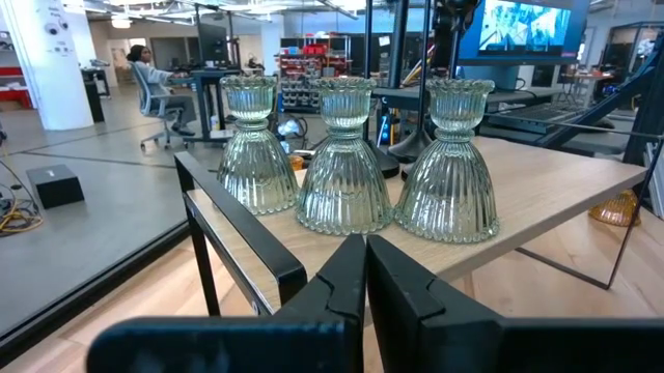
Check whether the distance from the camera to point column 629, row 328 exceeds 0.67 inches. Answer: Yes
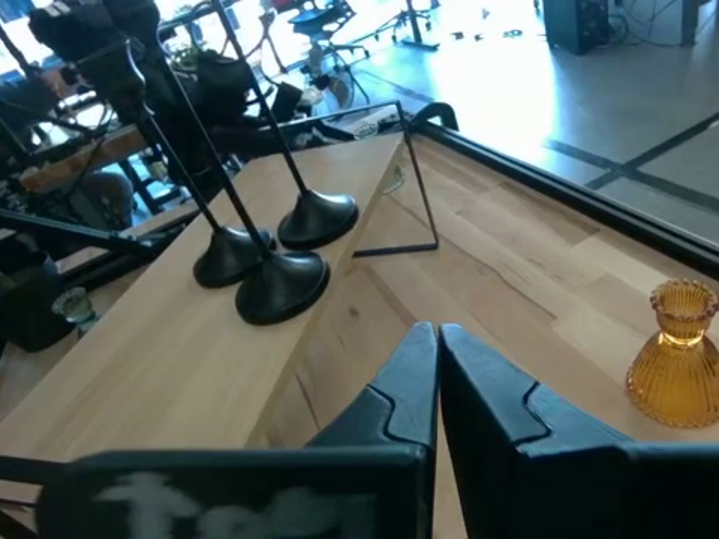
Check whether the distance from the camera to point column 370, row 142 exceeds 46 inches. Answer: No
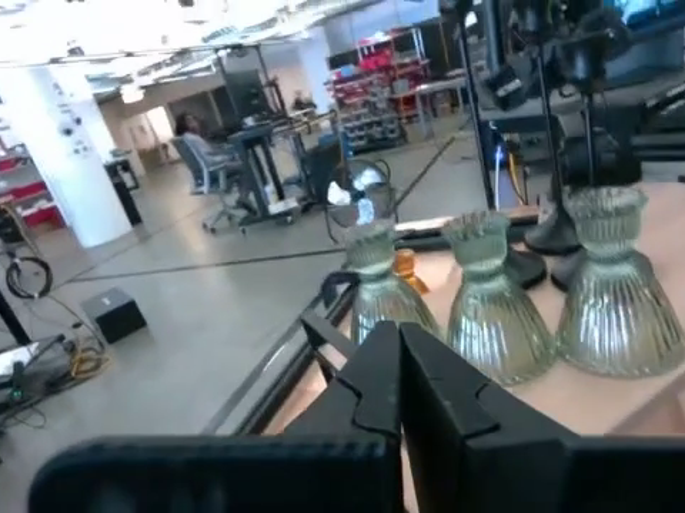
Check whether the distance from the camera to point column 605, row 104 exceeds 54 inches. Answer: No
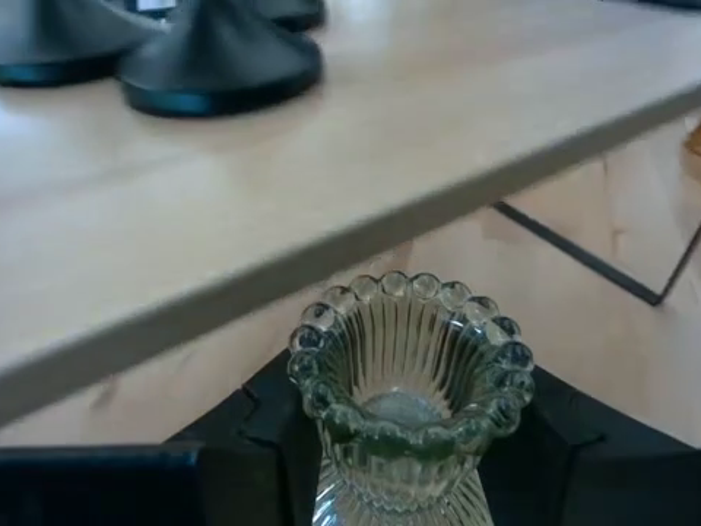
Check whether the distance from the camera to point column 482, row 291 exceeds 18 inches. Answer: No
